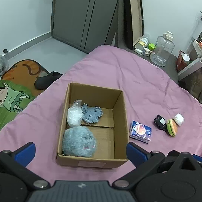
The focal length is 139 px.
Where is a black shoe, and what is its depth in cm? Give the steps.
Pixel: (47, 79)
Opposite edges: (35, 88), (56, 71)
Span in the image = √((56 − 35)² + (88 − 71)²) = 27 px
Actual span ≈ 20.7 cm
Depth = focal length × actual span ÷ span in the image = 139 × 20.7 ÷ 27 = 106.6 cm
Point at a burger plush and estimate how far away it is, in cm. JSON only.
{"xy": [172, 127], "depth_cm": 40.3}
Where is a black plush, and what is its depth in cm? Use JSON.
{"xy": [160, 122], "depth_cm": 43.6}
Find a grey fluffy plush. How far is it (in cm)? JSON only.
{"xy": [79, 143], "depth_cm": 28.9}
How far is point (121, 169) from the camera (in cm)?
34.9
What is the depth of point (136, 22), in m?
0.79
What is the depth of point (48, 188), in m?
0.06
